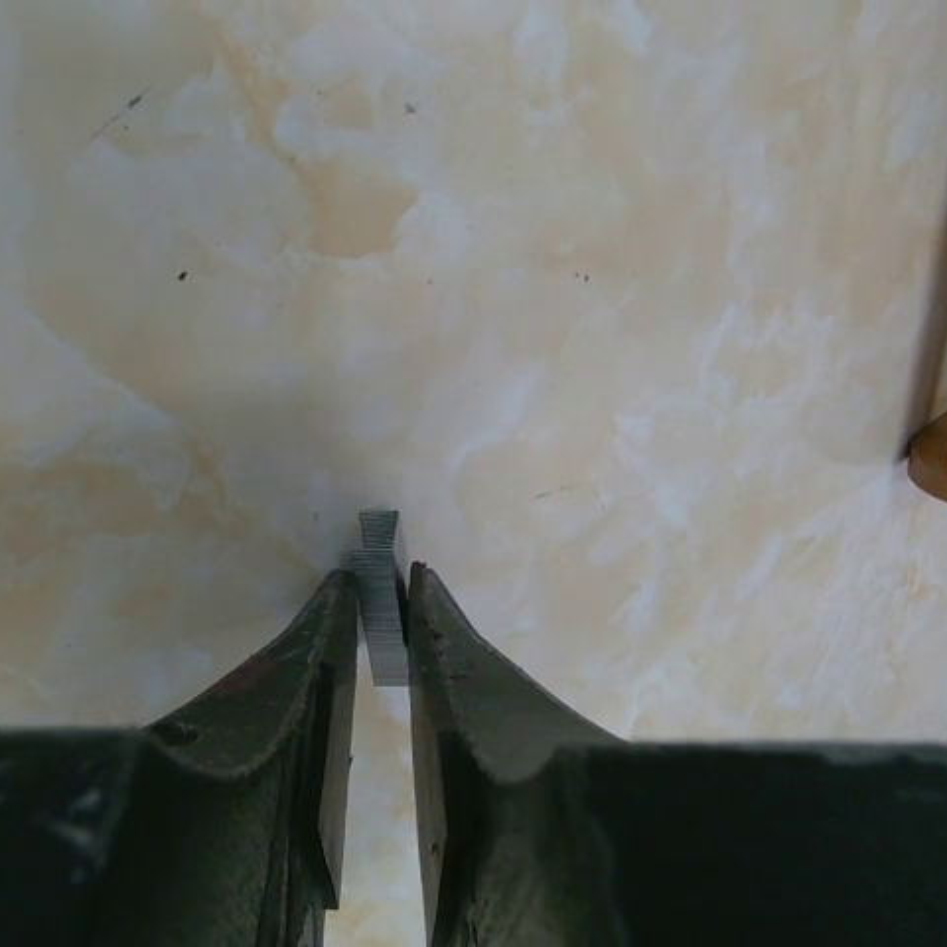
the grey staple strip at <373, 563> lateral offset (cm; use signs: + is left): 0.2
